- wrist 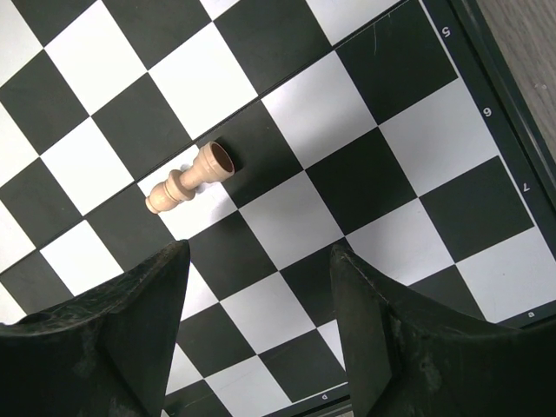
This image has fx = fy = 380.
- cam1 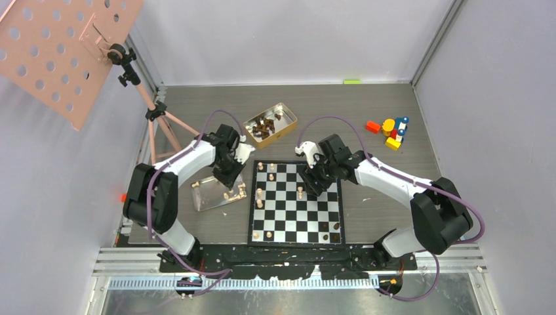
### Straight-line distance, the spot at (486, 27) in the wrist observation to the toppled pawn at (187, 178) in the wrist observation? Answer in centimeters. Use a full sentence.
Taking depth into account, the spot at (486, 27) in the wrist observation and the toppled pawn at (187, 178) in the wrist observation are 13.1 cm apart.

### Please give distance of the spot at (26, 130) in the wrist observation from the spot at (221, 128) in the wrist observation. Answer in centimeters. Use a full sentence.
The straight-line distance between the spot at (26, 130) in the wrist observation and the spot at (221, 128) in the wrist observation is 9.7 cm.

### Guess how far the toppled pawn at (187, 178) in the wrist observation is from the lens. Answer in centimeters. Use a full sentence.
The range from the camera to the toppled pawn at (187, 178) in the wrist observation is 16.1 cm.

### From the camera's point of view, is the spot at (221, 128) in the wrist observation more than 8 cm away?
Yes

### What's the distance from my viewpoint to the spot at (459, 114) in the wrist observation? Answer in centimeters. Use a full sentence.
Along the camera's viewing axis, the spot at (459, 114) in the wrist observation is 15.3 cm out.

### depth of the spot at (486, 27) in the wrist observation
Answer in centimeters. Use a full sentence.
Measured from the camera, the spot at (486, 27) in the wrist observation is 14.3 cm away.

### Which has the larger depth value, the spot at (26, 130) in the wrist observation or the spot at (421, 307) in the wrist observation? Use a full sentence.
Comparing the spot at (421, 307) in the wrist observation and the spot at (26, 130) in the wrist observation, the more distant object is the spot at (26, 130) in the wrist observation.

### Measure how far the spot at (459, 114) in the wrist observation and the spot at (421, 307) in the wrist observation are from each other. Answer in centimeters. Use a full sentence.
The spot at (459, 114) in the wrist observation and the spot at (421, 307) in the wrist observation sit about 10.0 cm from each other.

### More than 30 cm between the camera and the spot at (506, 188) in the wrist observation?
No

